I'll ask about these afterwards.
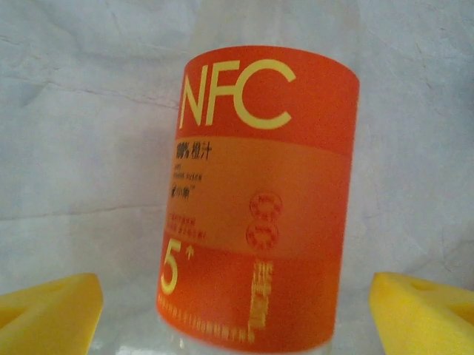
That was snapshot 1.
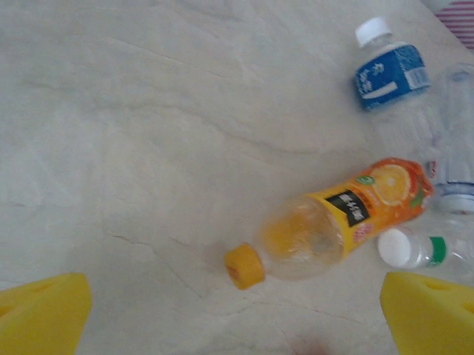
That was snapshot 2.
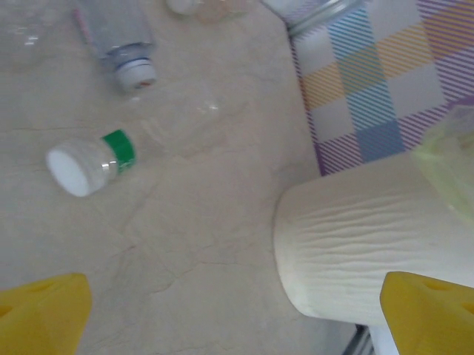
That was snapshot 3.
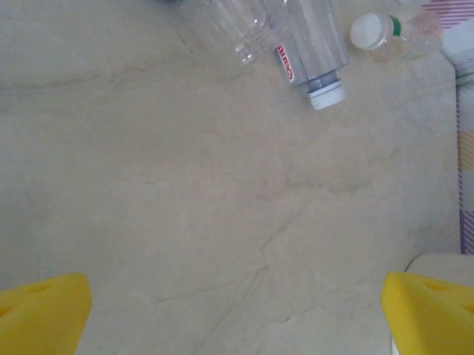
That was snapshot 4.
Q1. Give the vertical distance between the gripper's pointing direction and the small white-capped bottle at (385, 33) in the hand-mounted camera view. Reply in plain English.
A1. That's 3.0 in up, gripper frame.

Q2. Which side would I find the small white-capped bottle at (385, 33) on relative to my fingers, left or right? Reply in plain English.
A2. Right, judging by the image.

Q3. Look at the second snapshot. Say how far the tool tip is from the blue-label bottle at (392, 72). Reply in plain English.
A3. That's about 11.2 in.

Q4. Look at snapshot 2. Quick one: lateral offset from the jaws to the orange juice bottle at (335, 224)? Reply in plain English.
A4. 3.0 in to the right to line up with the orange juice bottle at (335, 224).

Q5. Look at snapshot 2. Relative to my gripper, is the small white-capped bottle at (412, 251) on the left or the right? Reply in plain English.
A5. It's right for the small white-capped bottle at (412, 251).

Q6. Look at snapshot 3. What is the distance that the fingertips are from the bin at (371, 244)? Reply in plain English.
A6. Distance is 11.6 in.

